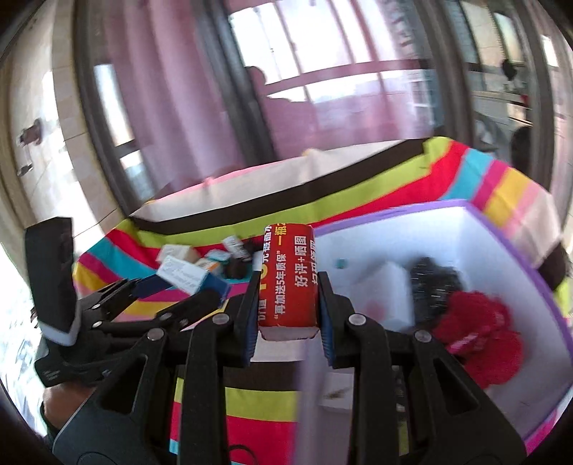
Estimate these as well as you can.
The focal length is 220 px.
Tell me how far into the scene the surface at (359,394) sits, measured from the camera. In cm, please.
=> 4.7 cm.
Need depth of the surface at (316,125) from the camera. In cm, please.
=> 48.3 cm.
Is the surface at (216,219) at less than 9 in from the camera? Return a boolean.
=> False
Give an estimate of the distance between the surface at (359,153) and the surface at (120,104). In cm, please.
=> 75.0 cm.
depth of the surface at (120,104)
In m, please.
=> 0.490 m.
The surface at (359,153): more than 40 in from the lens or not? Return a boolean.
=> False
